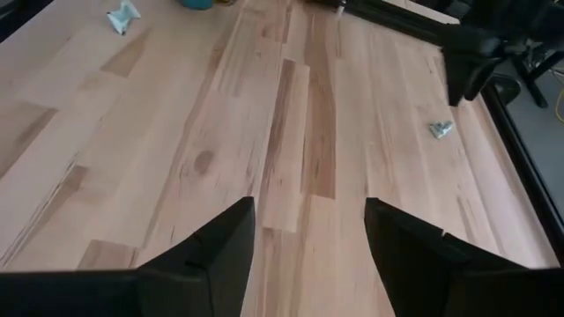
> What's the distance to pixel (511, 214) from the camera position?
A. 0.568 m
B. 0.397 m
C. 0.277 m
B. 0.397 m
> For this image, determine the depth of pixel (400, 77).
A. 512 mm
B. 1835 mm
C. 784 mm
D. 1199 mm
A. 512 mm
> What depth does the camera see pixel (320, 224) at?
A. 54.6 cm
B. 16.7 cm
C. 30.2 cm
C. 30.2 cm
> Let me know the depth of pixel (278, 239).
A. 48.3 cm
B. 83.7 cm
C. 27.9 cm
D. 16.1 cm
C. 27.9 cm
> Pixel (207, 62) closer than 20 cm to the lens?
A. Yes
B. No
B. No
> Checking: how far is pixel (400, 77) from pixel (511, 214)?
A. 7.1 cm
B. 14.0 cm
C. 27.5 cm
C. 27.5 cm
